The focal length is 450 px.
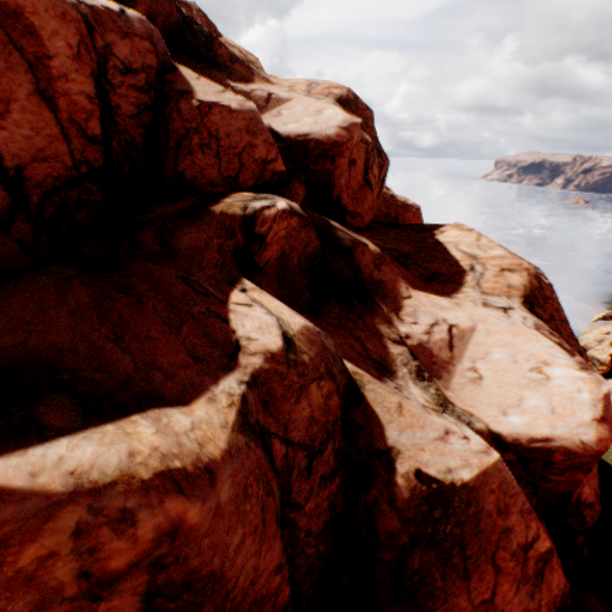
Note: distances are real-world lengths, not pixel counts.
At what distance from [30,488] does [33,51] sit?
548 inches

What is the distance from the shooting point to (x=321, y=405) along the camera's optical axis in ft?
38.4

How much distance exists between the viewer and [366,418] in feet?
41.5

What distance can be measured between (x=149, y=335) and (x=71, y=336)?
1686 mm

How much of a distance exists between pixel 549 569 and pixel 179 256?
14713 mm

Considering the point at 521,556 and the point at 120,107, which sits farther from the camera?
the point at 120,107

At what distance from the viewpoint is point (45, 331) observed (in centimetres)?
896

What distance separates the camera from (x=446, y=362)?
17211 mm

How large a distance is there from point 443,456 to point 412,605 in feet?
11.8

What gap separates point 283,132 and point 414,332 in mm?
11431

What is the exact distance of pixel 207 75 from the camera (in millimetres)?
22355

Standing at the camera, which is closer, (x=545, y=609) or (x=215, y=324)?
(x=215, y=324)

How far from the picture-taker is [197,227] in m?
14.7

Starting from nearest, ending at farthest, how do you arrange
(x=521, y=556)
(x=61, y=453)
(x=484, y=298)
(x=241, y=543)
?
(x=61, y=453), (x=241, y=543), (x=521, y=556), (x=484, y=298)

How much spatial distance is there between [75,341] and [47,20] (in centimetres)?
1117

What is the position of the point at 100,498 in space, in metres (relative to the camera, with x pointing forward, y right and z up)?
(5.75, -2.75, -2.56)

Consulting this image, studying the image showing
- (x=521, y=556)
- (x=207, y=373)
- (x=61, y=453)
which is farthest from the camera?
(x=521, y=556)

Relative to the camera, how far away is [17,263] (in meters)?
13.1

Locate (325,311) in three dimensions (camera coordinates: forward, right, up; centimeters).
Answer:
(1619, 60, -18)

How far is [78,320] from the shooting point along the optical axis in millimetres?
9639

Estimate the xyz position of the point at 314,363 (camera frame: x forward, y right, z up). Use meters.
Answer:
(11.91, 0.15, -1.50)

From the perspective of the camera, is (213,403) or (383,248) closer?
(213,403)

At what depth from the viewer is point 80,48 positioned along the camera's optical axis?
14775 mm
